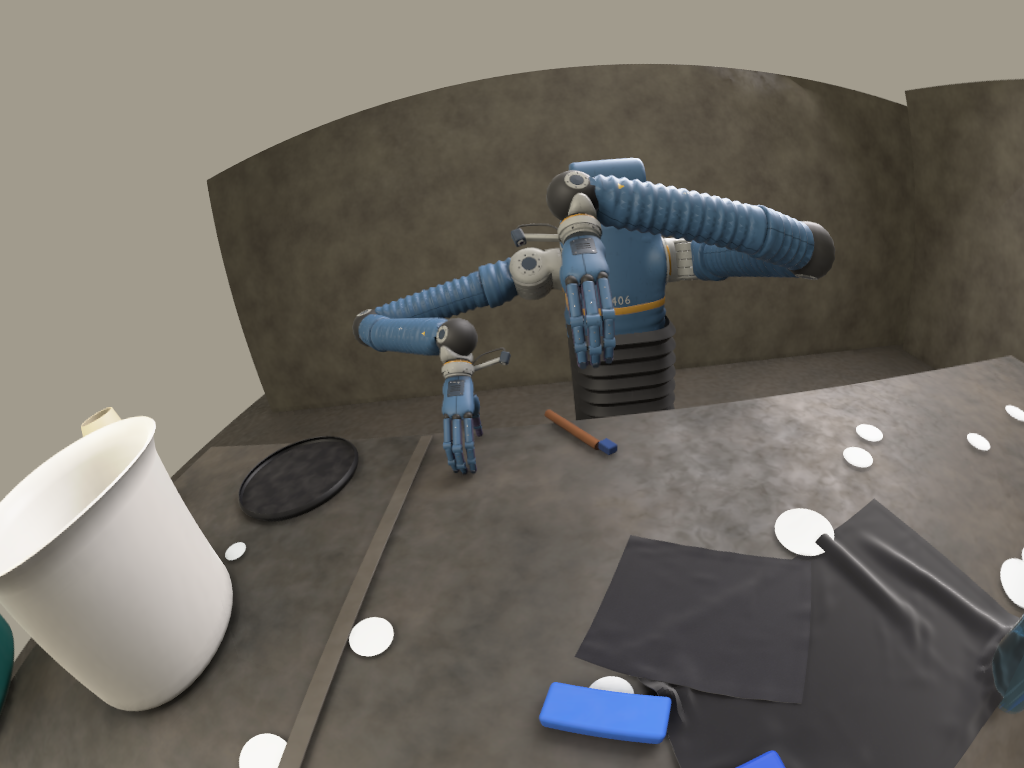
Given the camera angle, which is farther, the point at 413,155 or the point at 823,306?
the point at 823,306

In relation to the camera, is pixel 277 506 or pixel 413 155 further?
pixel 413 155

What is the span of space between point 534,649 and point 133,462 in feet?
1.788

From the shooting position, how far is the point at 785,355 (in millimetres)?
2721

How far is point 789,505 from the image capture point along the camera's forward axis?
20.81 inches

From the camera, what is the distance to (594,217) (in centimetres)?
56.1

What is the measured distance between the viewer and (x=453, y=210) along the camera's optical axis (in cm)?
249.9

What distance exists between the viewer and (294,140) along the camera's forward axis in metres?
2.299

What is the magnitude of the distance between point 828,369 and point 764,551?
285.2cm

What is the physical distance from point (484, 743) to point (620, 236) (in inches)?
44.73

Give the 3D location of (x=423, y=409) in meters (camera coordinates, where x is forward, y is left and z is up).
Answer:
(2.909, 0.646, -0.186)

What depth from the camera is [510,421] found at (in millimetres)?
2559

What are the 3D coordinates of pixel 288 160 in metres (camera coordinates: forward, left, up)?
(2.366, 1.655, 1.655)

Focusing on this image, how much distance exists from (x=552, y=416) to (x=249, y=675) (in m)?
0.765

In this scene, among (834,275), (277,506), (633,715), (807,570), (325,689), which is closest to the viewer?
(633,715)

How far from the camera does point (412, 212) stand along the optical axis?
251.8 cm

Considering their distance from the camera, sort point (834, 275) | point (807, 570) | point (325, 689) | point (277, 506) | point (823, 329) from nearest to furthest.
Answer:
point (325, 689) < point (807, 570) < point (277, 506) < point (834, 275) < point (823, 329)

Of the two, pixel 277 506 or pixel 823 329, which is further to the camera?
pixel 823 329

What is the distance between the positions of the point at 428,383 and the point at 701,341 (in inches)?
81.84

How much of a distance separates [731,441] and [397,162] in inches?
102.34

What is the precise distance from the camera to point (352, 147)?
2.328 meters

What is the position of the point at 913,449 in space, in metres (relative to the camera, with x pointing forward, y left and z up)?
(0.529, -0.820, -0.134)

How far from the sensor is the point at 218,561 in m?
0.512
